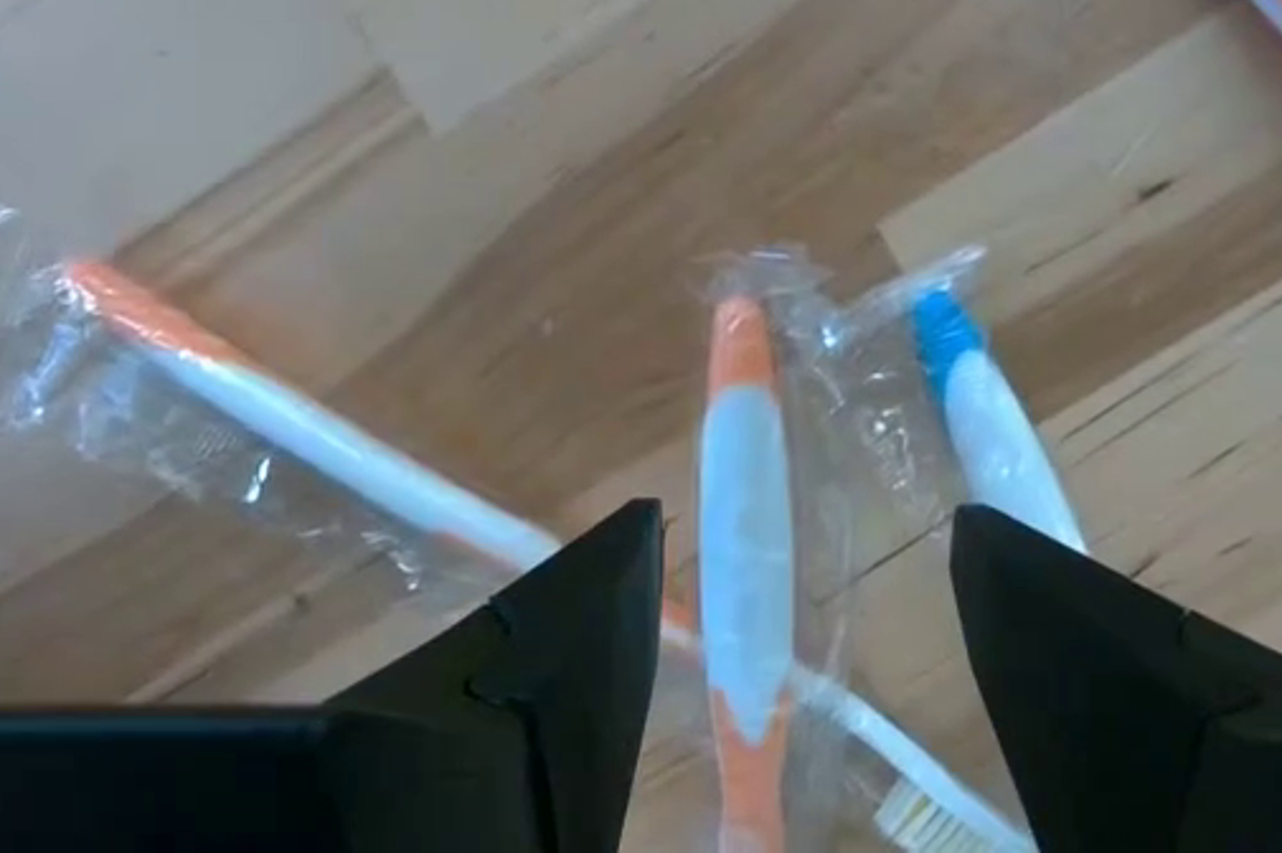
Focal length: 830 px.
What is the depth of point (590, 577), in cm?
8.0
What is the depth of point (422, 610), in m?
0.133
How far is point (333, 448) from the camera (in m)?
0.118
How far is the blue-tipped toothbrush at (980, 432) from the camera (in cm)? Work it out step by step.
True span: about 1.2 cm
Edge pixels: (953, 447), (1024, 411)
Span in the image = sqrt((1024 - 953)^2 + (447 - 411)^2) = 80 px
Distance = focal length * true span / span in the image = 830 * 1.2 / 80 = 12.4 cm
